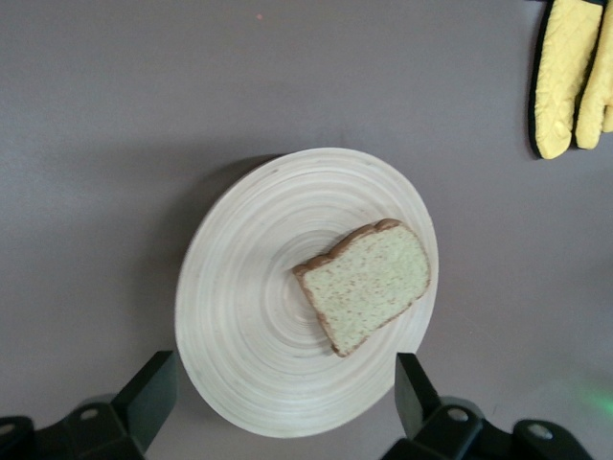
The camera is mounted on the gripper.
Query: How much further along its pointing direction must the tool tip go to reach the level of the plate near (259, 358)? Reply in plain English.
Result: Ignoring sideways offset, the plate near (259, 358) is ahead of the fingertips along the gripper's axis by 8.2 in.
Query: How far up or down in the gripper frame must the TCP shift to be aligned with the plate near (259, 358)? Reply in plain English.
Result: The gripper's vertical error to the plate near (259, 358), expressed in its own frame, is 3.3 in down.
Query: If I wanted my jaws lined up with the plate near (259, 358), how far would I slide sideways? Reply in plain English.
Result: Centering the tool tip on the plate near (259, 358) calls for a sideways translation of 1.6 in to the left.
